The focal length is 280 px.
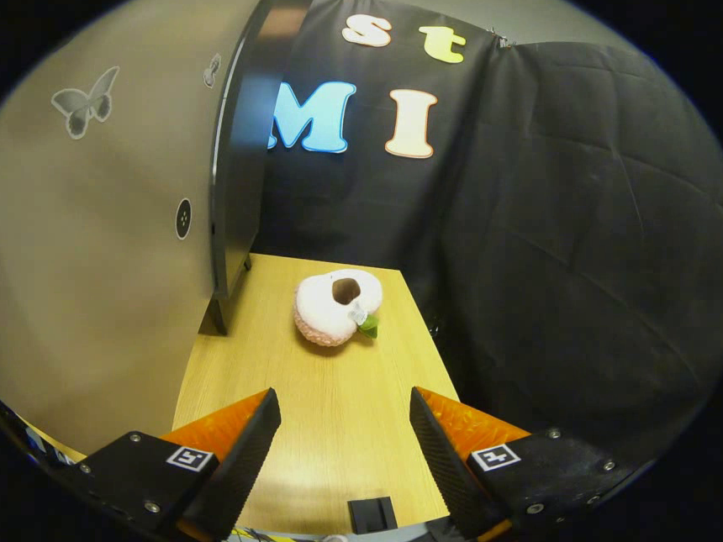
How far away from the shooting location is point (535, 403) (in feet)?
1.654

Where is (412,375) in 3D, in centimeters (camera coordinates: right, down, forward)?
(9.3, 21.1, 44.3)

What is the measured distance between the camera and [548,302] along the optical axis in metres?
0.549

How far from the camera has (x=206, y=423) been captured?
89mm

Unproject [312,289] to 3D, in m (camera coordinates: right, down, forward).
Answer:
(-0.087, 0.037, 0.469)

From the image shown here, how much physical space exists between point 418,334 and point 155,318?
483 mm

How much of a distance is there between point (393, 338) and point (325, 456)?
0.298 metres

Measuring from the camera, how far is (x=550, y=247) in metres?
0.561

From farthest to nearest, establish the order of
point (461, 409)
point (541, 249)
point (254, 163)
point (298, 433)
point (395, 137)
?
point (395, 137) > point (541, 249) > point (254, 163) > point (298, 433) > point (461, 409)

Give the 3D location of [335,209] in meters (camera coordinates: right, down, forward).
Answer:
(-0.081, -0.216, 0.812)

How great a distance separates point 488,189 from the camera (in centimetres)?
73.9

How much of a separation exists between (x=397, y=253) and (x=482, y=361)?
49.5cm

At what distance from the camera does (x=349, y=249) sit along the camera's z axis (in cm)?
87.6

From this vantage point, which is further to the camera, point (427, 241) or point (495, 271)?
point (427, 241)

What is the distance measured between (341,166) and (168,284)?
68.2 cm

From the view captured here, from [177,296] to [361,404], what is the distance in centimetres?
31.3

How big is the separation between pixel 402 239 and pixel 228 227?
659 millimetres

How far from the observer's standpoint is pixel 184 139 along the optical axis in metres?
0.182

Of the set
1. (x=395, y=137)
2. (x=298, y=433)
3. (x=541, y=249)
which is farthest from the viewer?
(x=395, y=137)

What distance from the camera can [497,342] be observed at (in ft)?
2.170

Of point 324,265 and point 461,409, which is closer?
point 461,409

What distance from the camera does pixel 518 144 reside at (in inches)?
25.07

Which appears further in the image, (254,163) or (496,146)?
(496,146)
